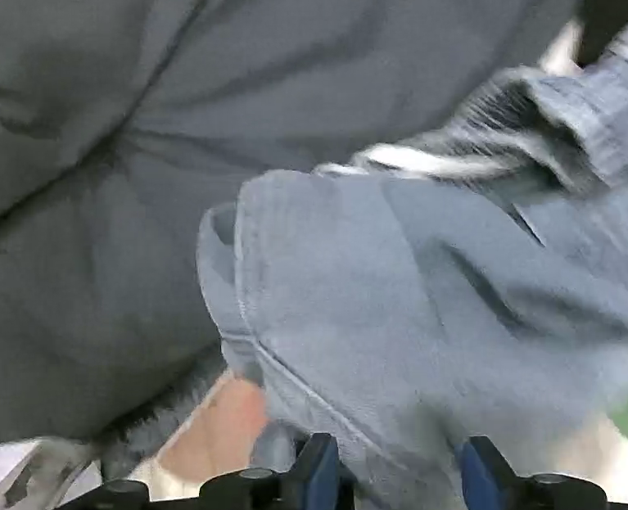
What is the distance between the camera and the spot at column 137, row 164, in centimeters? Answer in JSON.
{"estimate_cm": 47.1}
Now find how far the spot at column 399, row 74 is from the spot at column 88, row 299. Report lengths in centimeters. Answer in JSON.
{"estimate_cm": 30.3}
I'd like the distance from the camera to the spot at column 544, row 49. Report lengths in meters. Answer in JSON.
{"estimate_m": 0.422}
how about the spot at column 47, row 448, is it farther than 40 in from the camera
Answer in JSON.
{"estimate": false}
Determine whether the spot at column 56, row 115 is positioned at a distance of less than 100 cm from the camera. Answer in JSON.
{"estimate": true}
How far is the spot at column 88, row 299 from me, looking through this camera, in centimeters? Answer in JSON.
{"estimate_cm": 48.1}
